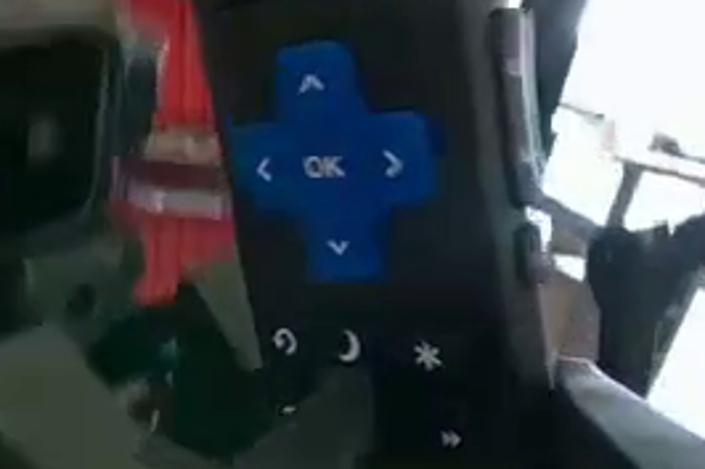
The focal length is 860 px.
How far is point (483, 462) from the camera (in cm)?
9.9
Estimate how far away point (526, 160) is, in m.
0.092
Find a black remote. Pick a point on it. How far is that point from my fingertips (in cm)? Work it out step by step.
Where the fingertips would meet: at (467, 408), depth ≈ 11.0 cm
Black remote: at (361, 30), depth ≈ 9.3 cm
Forward = object depth - fingertip depth = 9.3 - 11.0 = -1.7 cm
Right of the fingertips ≈ -1.3 cm
Down from the fingertips ≈ -4.4 cm
Distance = √(forward² + right² + down²) = √((-1.7)² + (-1.3)² + (-4.4)²) = 4.9 cm
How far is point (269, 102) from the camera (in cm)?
9.8
